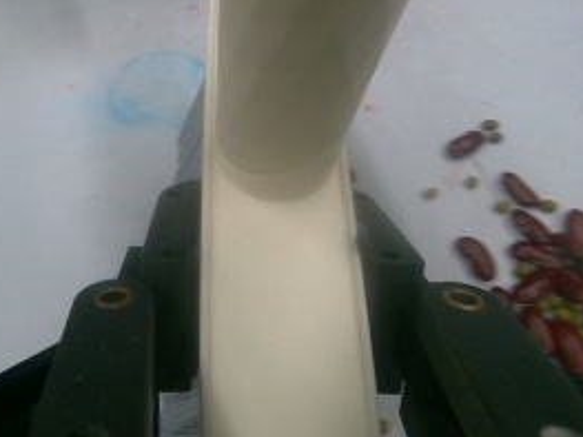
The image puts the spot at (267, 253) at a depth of 8.5 centimeters.
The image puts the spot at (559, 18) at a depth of 23.3 centimeters.
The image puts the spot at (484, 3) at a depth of 23.6 centimeters.
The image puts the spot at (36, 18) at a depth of 21.7 centimeters.
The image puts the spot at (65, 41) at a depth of 21.1 centimeters.
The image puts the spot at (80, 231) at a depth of 16.8 centimeters.
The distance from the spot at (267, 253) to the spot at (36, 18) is 20.6 centimeters.
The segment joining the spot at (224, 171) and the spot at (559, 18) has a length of 20.9 centimeters.
